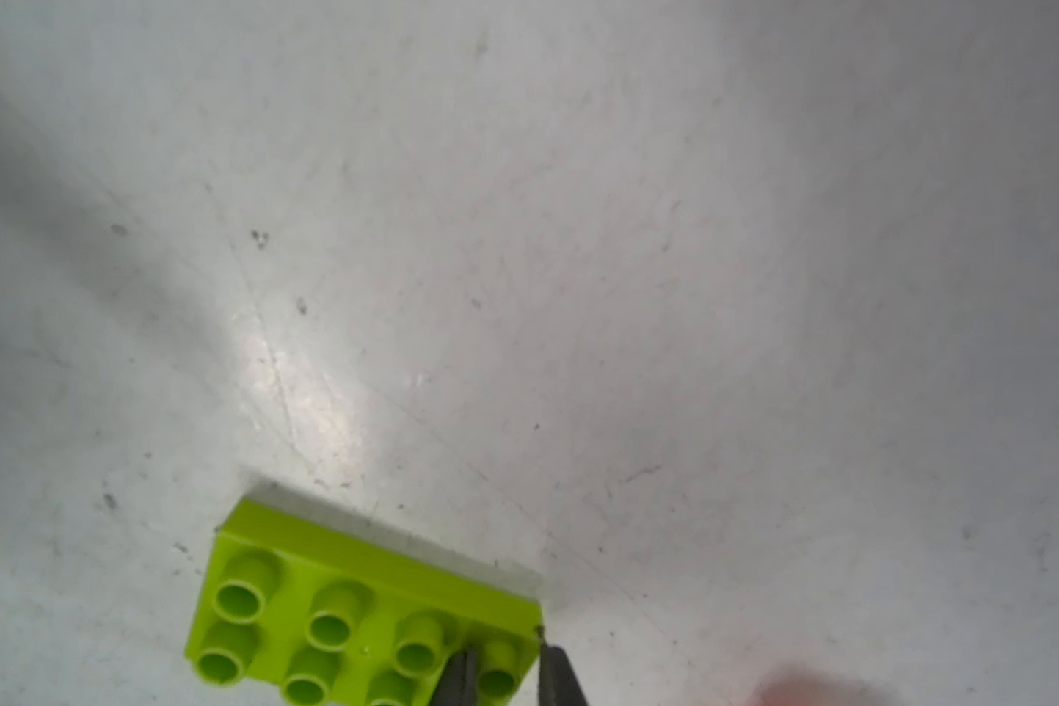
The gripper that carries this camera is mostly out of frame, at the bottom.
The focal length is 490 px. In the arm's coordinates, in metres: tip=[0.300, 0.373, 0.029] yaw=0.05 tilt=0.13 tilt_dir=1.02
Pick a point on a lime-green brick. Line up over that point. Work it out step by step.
Lime-green brick: pixel (326, 616)
Where the gripper would land: (514, 680)
Error right in the image ≈ -0.034 m
Error up in the image ≈ 0.015 m
Image right, in the arm's axes = (cos(yaw), sin(yaw)) = (cos(0.05), sin(0.05)) = (0.999, 0.050)
Image up, in the arm's axes = (-sin(yaw), cos(yaw)) = (-0.050, 0.999)
Move = error right × image right + error up × image up = -0.034 × (0.999, 0.050) + 0.015 × (-0.050, 0.999) = (-0.035, 0.013) m
New position = tip + move = (0.300, 0.373) + (-0.035, 0.013) = (0.265, 0.386) m
Length of the move = √((-0.035)² + 0.013²) = 0.037 m
Lined up before the move (within 0.02 m)? 0.037 ≥ 0.02, so no
